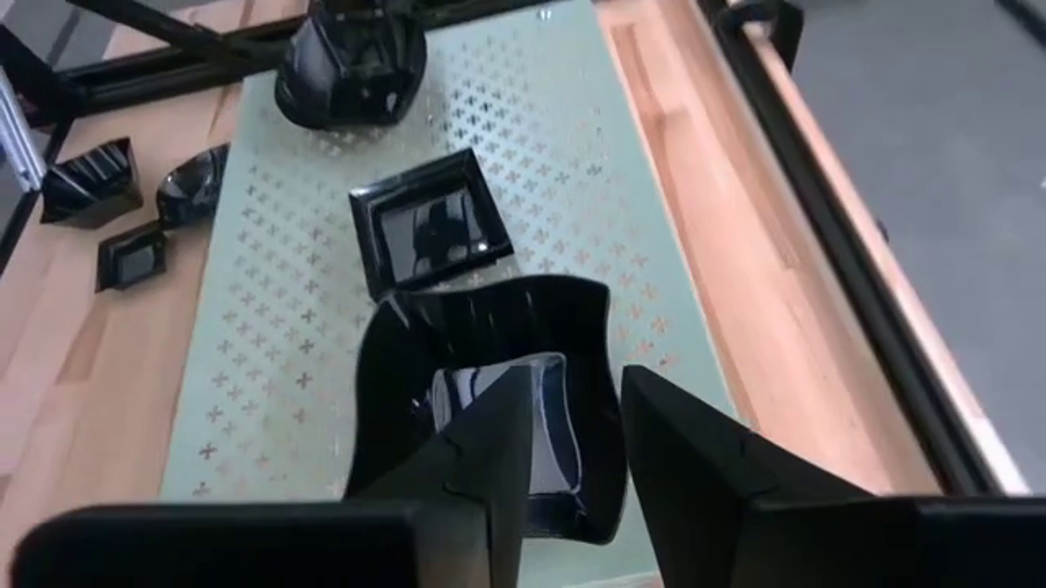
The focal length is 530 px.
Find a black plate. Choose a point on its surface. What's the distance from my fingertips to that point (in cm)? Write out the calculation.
Where the fingertips would meet: pixel (583, 384), depth ≈ 10.9 cm
Black plate: pixel (430, 229), depth ≈ 23.4 cm
Forward = object depth − fingertip depth = 23.4 − 10.9 = 12.5 cm
Right of the fingertips ≈ -5.6 cm
Down from the fingertips ≈ -4.7 cm
Total distance = √(forward² + right² + down²) = √(12.5² + (-5.6)² + (-4.7)²) = 14.5 cm
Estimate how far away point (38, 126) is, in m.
0.592
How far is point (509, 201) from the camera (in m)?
0.258
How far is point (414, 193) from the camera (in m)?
0.244
